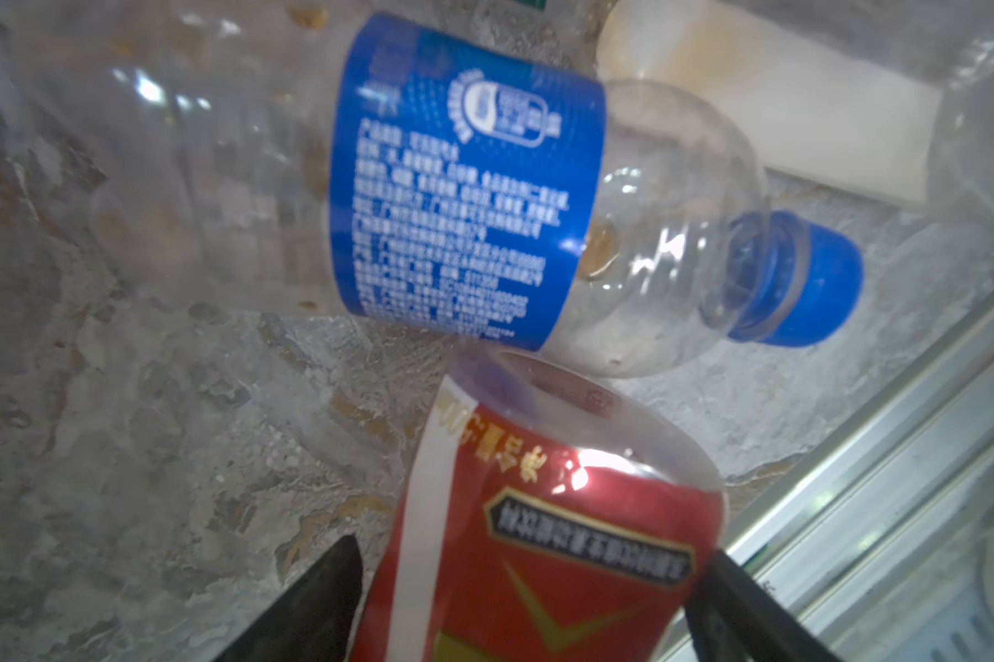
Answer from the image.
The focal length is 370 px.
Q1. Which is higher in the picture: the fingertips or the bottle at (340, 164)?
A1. The bottle at (340, 164) is higher in the picture.

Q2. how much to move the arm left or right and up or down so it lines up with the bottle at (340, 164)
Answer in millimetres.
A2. Aligning the claw with the bottle at (340, 164) in the gripper frame takes 30 millimeters left and 84 millimeters up.

